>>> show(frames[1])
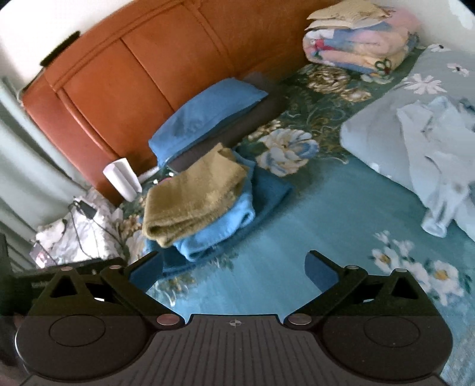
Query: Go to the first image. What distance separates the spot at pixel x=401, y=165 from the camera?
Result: Approx. 38.1 cm
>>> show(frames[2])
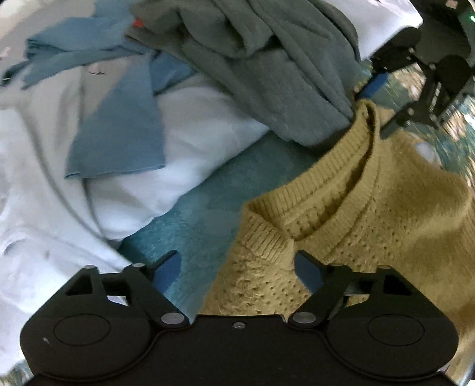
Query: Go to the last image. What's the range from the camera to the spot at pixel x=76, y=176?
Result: Approx. 13.9 cm
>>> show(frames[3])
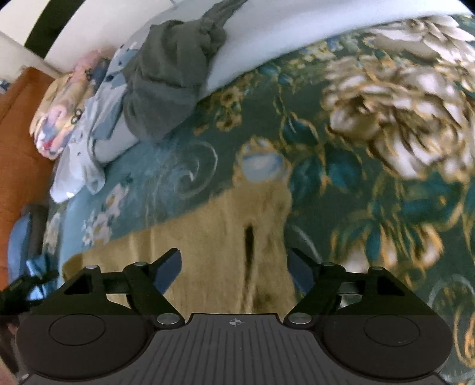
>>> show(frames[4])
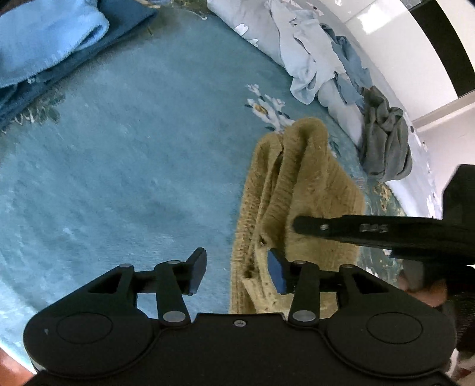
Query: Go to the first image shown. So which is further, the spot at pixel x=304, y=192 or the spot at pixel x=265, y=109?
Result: The spot at pixel x=265, y=109
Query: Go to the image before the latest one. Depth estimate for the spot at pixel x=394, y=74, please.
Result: Approx. 18.2 cm
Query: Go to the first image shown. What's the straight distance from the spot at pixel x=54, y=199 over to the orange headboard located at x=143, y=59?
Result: Approx. 76.1 cm
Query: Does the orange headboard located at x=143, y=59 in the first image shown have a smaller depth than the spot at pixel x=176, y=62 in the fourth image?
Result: No
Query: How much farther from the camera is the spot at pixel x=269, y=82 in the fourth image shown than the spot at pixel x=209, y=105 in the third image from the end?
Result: 21.4 cm
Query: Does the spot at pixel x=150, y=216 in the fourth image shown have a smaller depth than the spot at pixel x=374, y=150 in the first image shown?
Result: Yes
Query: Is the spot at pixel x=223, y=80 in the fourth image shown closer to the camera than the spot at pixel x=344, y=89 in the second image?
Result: No
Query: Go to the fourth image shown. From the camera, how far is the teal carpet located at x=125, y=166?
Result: Approx. 21.6 cm
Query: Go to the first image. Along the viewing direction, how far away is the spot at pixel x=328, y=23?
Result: Approx. 63.6 cm
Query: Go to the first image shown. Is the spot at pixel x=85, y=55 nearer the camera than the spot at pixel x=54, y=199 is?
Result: Yes
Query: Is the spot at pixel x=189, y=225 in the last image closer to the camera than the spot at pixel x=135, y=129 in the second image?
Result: No
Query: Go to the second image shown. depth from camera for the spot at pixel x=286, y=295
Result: Approx. 16.3 cm
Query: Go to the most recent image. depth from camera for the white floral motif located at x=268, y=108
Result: Approx. 37.6 cm
